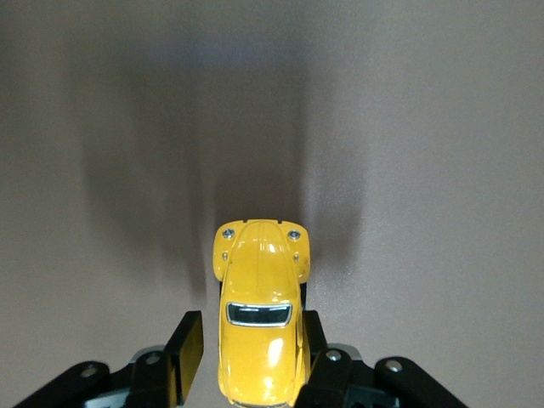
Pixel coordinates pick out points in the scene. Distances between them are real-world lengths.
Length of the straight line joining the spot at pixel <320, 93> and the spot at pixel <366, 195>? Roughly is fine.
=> 55 mm
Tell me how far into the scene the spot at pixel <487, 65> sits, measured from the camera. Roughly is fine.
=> 153 mm
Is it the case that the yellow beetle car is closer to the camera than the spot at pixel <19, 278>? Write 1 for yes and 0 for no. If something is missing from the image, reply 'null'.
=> 1
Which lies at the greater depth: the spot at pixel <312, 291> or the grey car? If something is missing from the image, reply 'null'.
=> null
